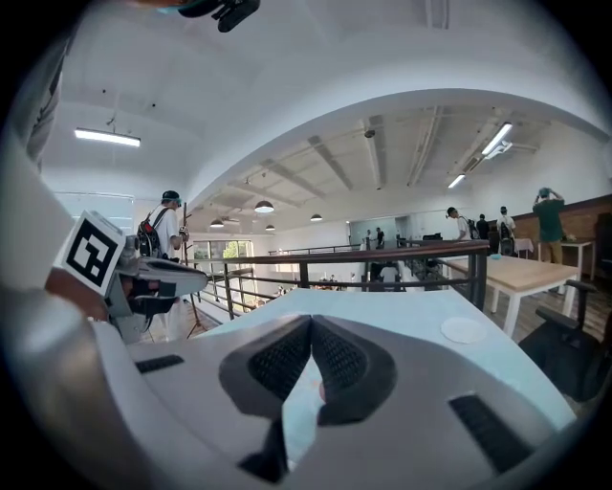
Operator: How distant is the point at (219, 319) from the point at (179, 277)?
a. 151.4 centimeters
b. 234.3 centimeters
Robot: b. 234.3 centimeters
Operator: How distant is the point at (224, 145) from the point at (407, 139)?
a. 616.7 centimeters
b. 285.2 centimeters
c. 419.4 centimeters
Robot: c. 419.4 centimeters
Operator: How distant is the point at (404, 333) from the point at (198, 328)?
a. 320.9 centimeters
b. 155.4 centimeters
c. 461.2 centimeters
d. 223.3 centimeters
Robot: d. 223.3 centimeters
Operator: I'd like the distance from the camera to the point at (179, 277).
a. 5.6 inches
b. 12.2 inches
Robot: a. 5.6 inches
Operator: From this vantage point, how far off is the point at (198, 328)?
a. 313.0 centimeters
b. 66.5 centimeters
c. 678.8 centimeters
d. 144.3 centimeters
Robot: d. 144.3 centimeters
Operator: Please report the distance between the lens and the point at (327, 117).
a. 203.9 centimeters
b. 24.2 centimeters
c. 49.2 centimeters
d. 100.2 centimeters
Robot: d. 100.2 centimeters
